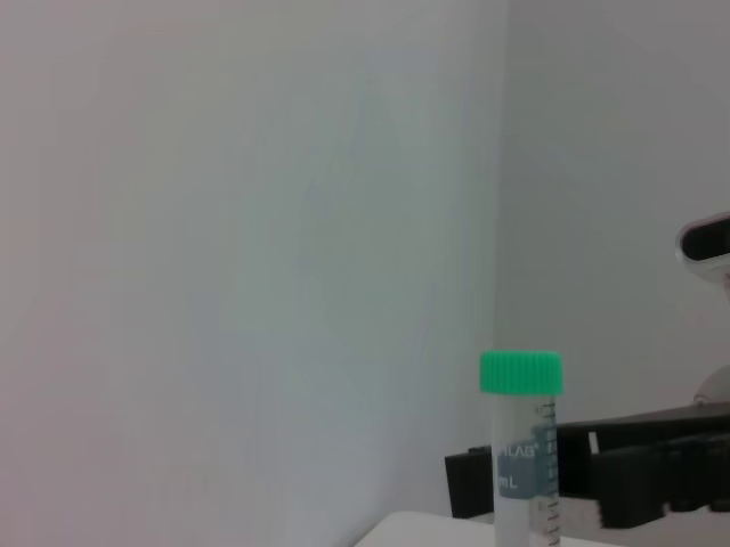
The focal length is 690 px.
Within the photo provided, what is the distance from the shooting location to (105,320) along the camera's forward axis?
37.9 cm

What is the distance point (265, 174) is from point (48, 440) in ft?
0.738

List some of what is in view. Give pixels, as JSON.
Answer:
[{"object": "tube", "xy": [524, 438]}]

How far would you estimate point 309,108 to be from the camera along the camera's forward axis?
1.745ft

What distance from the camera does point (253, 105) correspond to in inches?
18.74

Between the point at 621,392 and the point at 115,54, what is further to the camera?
the point at 621,392

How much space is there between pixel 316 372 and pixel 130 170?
0.778 ft

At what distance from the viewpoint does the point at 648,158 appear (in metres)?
0.814

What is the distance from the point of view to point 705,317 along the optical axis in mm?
798

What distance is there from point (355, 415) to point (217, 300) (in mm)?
215

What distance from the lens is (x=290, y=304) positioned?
52.3cm

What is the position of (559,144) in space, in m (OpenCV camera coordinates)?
(0.247, -0.163, 0.855)

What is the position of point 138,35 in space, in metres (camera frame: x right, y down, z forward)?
(-0.121, -0.134, 0.389)

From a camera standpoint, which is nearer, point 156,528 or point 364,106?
point 156,528

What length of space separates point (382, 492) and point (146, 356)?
1.125 ft

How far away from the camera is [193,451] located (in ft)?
1.452

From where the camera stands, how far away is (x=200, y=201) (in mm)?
436

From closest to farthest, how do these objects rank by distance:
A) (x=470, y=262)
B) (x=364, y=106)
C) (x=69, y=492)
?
1. (x=69, y=492)
2. (x=364, y=106)
3. (x=470, y=262)
